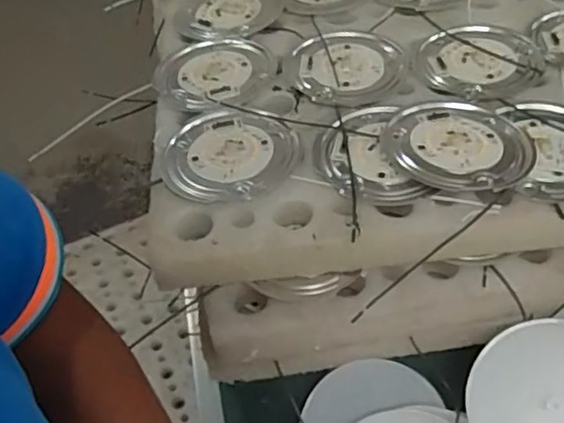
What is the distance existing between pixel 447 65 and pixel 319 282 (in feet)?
0.73

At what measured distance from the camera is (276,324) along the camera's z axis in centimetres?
40.5

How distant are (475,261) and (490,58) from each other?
0.19 m

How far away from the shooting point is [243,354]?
41.7 centimetres

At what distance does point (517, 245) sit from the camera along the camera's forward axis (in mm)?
421

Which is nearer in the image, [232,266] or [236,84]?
[232,266]

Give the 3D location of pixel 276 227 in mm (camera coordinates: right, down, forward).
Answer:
(-3, 11, 412)

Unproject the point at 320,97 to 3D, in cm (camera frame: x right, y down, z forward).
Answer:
(3.2, -9.3, 49.7)

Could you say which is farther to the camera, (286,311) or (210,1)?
(210,1)

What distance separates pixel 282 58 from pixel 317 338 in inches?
10.07

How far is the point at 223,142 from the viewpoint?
0.47 meters

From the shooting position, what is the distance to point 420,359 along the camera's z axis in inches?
18.21

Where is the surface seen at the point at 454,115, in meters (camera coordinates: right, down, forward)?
(0.130, -0.072, 0.457)

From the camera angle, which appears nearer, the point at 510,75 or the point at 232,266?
the point at 232,266

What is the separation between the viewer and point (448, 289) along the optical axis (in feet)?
1.39

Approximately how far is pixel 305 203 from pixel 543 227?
0.534 ft

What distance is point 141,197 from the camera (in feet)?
5.89

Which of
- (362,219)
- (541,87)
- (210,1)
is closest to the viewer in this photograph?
(362,219)

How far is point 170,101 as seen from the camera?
514 millimetres

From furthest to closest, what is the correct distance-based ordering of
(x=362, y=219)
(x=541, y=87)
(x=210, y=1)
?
1. (x=210, y=1)
2. (x=541, y=87)
3. (x=362, y=219)

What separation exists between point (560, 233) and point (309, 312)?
18.0cm

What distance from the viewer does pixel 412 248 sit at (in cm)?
40.6

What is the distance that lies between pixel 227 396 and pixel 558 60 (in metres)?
0.40
